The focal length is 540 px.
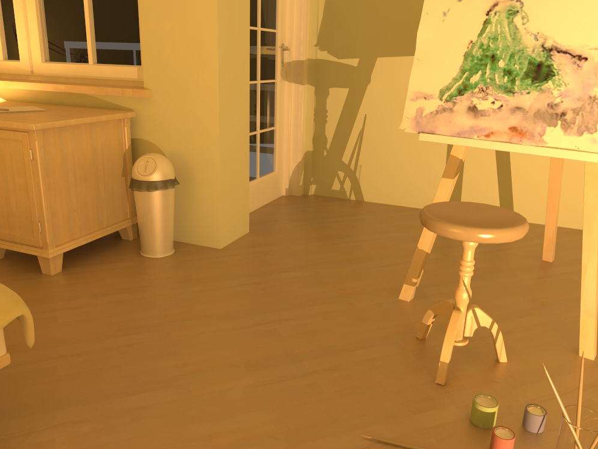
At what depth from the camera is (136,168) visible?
269 cm

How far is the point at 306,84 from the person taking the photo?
12.9ft

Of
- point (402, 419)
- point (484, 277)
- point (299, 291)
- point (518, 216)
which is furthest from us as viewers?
point (484, 277)

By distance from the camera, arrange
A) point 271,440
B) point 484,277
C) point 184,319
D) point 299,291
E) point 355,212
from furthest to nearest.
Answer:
1. point 355,212
2. point 484,277
3. point 299,291
4. point 184,319
5. point 271,440

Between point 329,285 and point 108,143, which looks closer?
point 329,285

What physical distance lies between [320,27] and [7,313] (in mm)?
3076

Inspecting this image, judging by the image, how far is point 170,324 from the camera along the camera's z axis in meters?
2.13

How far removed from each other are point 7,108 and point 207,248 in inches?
49.8

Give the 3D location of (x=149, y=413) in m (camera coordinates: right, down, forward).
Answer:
(-0.45, 0.57, 1.60)

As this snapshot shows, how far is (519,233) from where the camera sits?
1.65 m

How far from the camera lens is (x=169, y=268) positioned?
105 inches

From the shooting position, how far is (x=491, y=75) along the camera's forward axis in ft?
6.86

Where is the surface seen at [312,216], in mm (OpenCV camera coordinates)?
(90, -51, 3614)

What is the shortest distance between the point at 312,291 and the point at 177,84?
4.23 feet

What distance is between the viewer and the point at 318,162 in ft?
13.5

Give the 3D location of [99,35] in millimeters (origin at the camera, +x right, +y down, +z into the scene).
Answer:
(-1152, -1091, 3081)

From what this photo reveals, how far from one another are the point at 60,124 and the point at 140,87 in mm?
652

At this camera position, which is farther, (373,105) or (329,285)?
(373,105)

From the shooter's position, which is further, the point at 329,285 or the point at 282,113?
the point at 282,113

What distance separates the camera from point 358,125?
3915mm

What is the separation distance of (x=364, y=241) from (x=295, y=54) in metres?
1.55

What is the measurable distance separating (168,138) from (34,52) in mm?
1130

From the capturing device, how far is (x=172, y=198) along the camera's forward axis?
279 cm
